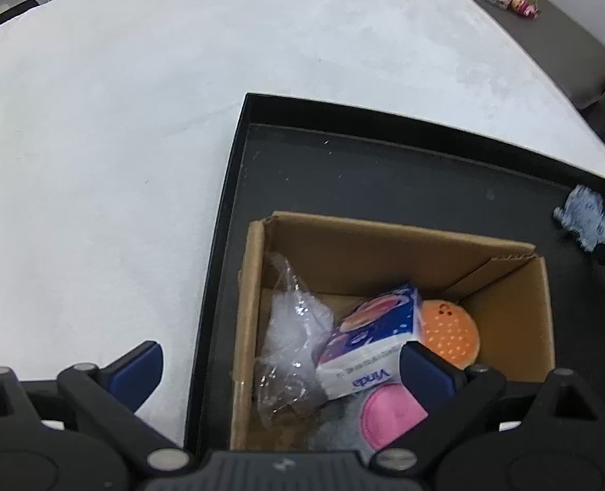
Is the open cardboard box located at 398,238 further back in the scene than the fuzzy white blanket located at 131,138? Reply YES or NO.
NO
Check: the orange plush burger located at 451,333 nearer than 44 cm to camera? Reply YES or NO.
YES
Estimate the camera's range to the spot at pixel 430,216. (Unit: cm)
about 30.5 cm
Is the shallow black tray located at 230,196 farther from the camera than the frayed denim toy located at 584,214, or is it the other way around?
the frayed denim toy
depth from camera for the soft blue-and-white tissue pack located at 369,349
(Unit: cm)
about 17.1 cm
